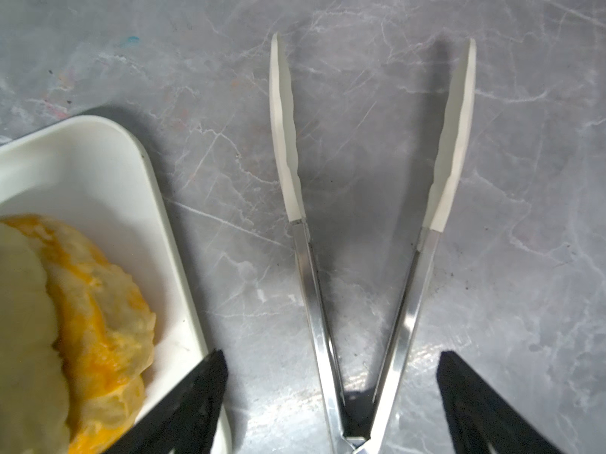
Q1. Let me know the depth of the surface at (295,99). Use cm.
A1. 15.4cm

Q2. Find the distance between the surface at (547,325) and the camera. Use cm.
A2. 13.2cm

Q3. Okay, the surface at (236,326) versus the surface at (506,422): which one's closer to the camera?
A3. the surface at (506,422)

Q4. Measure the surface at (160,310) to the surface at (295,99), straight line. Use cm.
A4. 14.5cm

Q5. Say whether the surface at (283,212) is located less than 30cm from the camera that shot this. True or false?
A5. true

